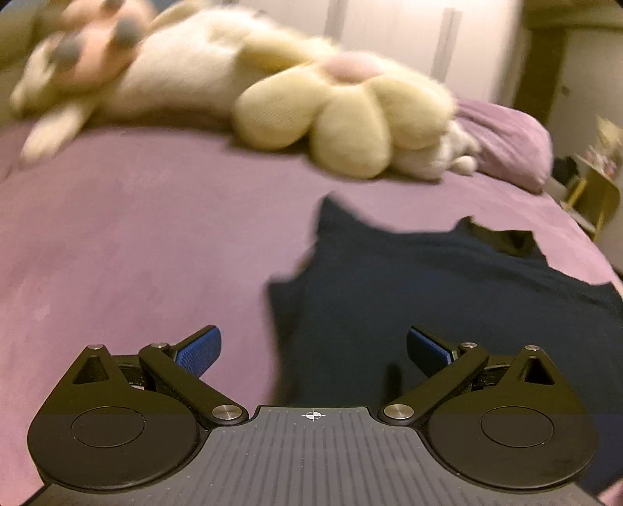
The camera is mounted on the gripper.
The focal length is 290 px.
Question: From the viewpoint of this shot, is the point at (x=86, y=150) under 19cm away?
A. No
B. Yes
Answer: A

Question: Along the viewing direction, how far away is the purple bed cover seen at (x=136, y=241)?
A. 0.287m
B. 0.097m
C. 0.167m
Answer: A

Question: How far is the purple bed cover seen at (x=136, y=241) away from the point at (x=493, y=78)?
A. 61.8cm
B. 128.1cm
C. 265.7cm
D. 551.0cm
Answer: C

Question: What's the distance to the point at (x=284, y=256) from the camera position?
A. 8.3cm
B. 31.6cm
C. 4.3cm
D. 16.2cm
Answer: B

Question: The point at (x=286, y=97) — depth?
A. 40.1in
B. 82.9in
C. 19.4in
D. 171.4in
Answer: C

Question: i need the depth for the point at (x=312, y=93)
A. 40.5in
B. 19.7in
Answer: B

